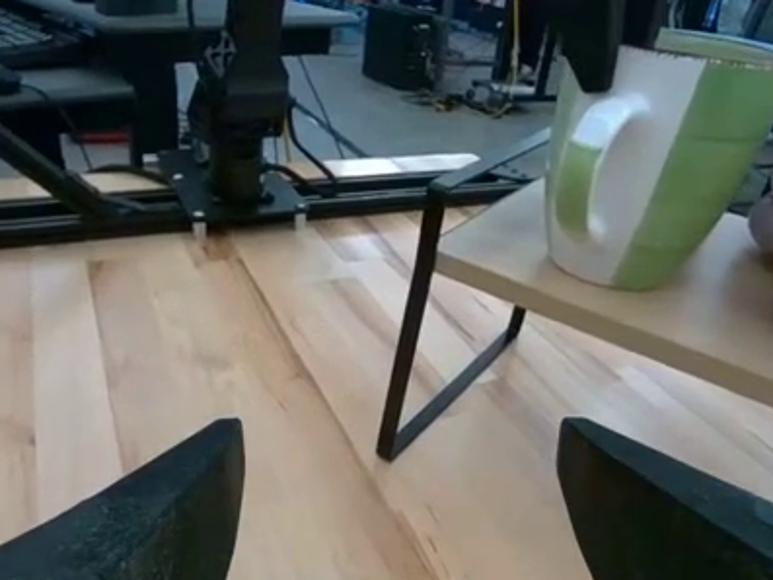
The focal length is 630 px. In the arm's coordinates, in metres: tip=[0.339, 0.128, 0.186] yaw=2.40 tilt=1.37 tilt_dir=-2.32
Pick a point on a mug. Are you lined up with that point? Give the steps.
Mug: at (659, 141)
Spot straight below the gripper: below the picture
Offset right in the picture: about 0.111 m
Offset up in the picture: about 0.168 m
Picture right, in the arm's axes = (cos(yaw), sin(yaw)) = (cos(2.40), sin(2.40)) = (-0.737, 0.675)
Picture up, in the arm's axes = (-sin(yaw), cos(yaw)) = (-0.675, -0.737)
Move = offset right * picture right + offset up * picture up = 0.111 * (-0.737, 0.675) + 0.168 * (-0.675, -0.737) = (-0.195, -0.049) m
Target = tip + move = (0.339, 0.128) + (-0.195, -0.049) = (0.144, 0.079) m
Distance to move = sqrt((-0.195)^2 + (-0.049)^2) = 0.201 m
Lined up (within 0.02 m)? 0.201 >= 0.02, so no
